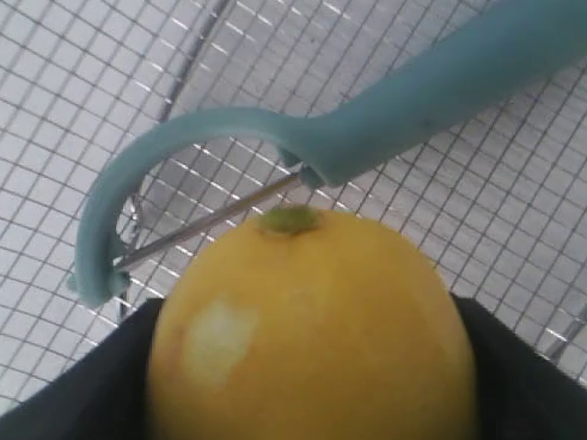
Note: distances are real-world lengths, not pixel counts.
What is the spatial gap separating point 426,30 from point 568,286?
0.263 feet

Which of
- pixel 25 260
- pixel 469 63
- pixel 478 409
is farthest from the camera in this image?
pixel 25 260

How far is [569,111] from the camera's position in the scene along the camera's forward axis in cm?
15.9

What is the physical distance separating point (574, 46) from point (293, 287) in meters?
0.108

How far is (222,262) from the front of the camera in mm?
93

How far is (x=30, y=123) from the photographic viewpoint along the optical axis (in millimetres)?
165

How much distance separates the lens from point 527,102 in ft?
0.524

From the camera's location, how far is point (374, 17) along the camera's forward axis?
0.521 ft

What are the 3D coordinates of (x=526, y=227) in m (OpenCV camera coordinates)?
(0.064, 0.002, 0.162)

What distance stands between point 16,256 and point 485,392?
5.21 inches

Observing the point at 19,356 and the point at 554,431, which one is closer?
the point at 554,431

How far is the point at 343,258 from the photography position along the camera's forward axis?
0.090 metres

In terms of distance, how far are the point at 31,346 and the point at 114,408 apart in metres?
0.101

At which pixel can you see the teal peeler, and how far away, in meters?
(425, 102), 0.149 meters

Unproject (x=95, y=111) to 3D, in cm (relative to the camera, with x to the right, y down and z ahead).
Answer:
(-5.5, -3.0, 16.4)

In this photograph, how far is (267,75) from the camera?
0.162 m

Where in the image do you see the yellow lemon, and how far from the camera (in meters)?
(311, 365), 0.081 meters

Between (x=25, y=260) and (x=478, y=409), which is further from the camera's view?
(x=25, y=260)

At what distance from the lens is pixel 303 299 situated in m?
0.084
